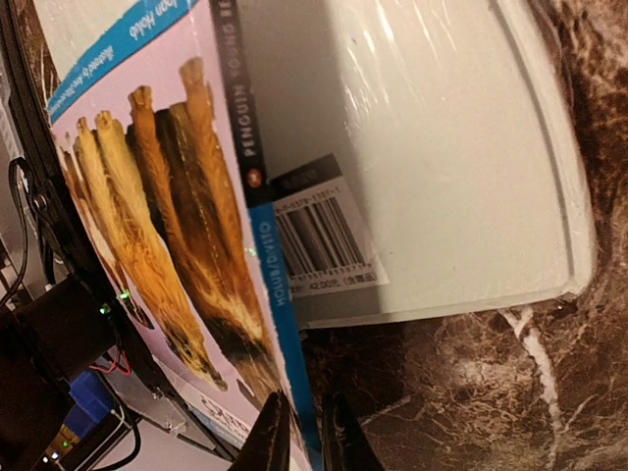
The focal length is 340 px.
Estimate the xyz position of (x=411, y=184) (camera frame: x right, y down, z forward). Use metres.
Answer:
(0.021, -0.010, 0.065)

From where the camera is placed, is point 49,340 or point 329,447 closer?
point 329,447

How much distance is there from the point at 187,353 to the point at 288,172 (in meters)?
0.104

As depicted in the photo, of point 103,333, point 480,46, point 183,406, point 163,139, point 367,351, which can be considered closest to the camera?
point 480,46

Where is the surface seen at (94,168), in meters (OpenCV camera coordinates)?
(-0.079, -0.026, 0.108)

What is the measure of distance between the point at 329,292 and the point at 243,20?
0.072m

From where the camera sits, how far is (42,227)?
226mm

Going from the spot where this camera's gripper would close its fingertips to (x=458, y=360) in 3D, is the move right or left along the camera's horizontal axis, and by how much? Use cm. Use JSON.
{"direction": "right", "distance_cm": 5.3}

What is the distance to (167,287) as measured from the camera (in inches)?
4.49

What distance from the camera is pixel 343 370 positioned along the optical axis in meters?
0.134

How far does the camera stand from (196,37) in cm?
5.4

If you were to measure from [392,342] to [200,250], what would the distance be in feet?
0.242

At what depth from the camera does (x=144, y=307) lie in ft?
0.477

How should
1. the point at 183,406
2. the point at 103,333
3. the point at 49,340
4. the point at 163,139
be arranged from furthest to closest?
the point at 183,406
the point at 103,333
the point at 49,340
the point at 163,139

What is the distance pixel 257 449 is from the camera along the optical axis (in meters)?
0.063

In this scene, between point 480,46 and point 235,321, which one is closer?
point 480,46

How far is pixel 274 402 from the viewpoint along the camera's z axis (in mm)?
79

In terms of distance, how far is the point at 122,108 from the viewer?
8.0 centimetres

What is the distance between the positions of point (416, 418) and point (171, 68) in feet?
0.506

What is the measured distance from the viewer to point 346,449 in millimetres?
62

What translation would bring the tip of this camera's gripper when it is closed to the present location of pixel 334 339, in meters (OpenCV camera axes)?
(0.011, -0.011, 0.034)

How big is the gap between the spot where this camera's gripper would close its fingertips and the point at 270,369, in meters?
0.016

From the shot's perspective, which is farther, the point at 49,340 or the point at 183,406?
the point at 183,406

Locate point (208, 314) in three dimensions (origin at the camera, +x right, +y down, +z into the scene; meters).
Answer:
(-0.031, 0.025, 0.103)

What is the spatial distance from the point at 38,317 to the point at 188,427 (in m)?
0.198

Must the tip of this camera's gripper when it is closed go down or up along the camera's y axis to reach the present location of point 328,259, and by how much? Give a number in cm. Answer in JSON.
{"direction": "up", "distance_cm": 4.6}

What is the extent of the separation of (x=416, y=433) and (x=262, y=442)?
102 mm
